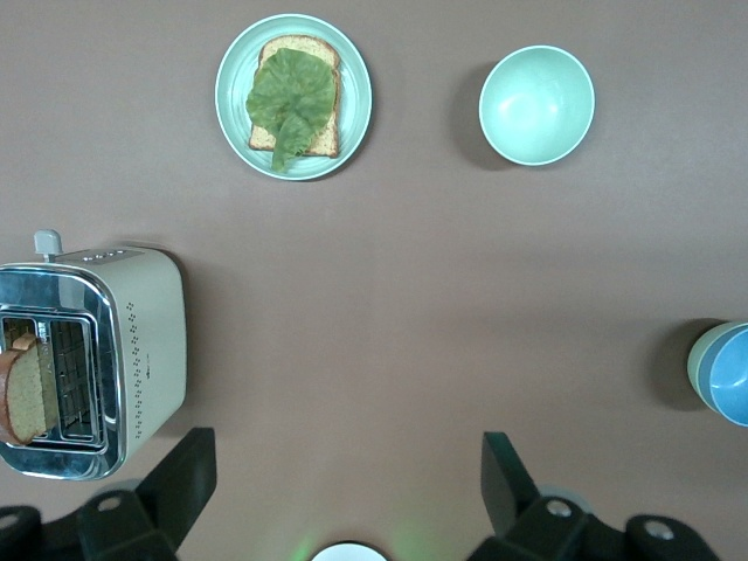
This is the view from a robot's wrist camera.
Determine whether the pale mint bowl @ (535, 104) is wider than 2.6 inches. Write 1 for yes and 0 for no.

1

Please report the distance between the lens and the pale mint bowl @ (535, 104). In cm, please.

Roughly 57.0 centimeters

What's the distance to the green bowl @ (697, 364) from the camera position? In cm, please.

Roughly 59.1 centimeters

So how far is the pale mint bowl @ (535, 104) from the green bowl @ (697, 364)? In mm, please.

Roughly 400 millimeters

